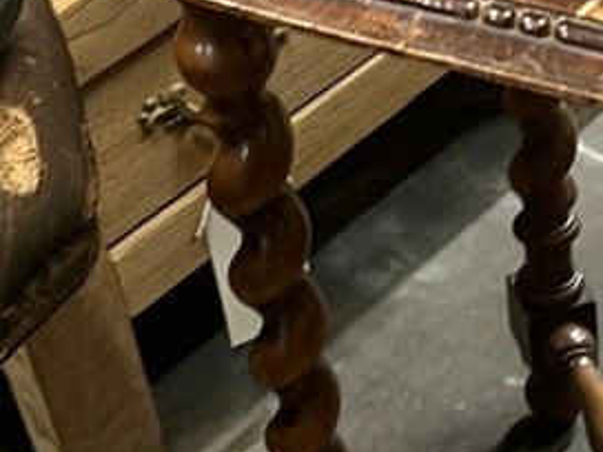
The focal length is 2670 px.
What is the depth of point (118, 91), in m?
2.032
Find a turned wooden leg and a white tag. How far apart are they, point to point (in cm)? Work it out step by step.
Turned wooden leg: at (291, 364), depth ≈ 174.1 cm
White tag: at (220, 262), depth ≈ 195.7 cm
Offset in the image plane ≈ 10.0 cm
Depth offset = 195.7 - 174.1 = 21.6 cm
Straight-line distance = √(offset in the image plane² + depth offset²) = √(10.0² + 21.6²) = 23.8 cm
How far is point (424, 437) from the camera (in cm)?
222.9
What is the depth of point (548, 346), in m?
2.160
